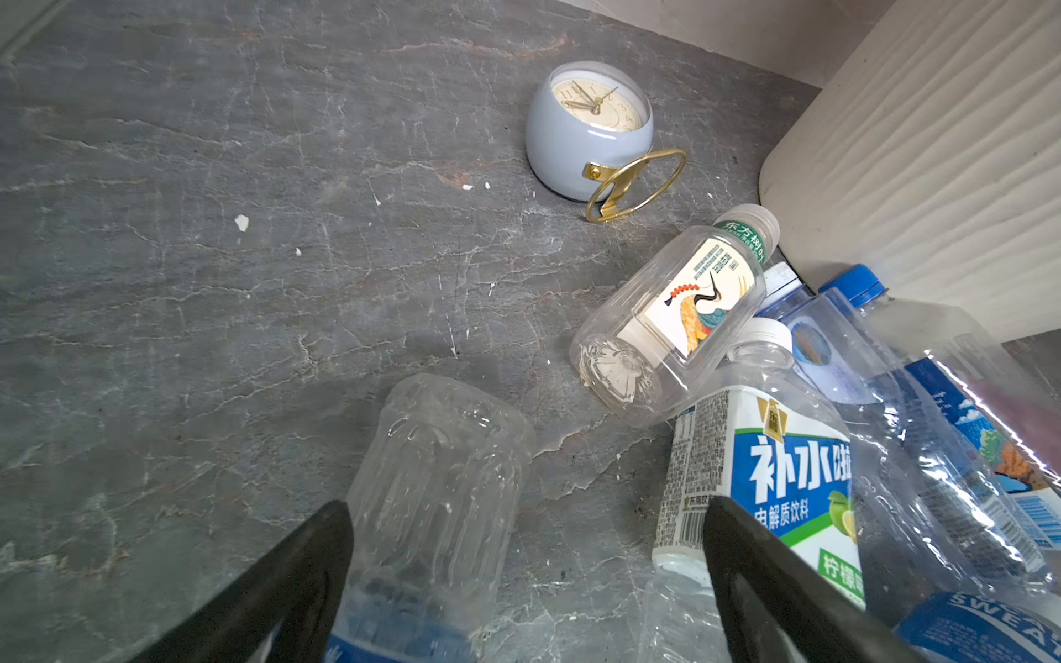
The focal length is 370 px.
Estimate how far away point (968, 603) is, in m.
0.17
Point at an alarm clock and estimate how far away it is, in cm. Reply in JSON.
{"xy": [591, 109], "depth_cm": 24.1}
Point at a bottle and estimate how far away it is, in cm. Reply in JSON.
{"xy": [654, 341], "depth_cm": 16.3}
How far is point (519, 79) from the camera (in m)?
0.32
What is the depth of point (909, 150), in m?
0.22
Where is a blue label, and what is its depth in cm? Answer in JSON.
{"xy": [970, 629], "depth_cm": 15.9}
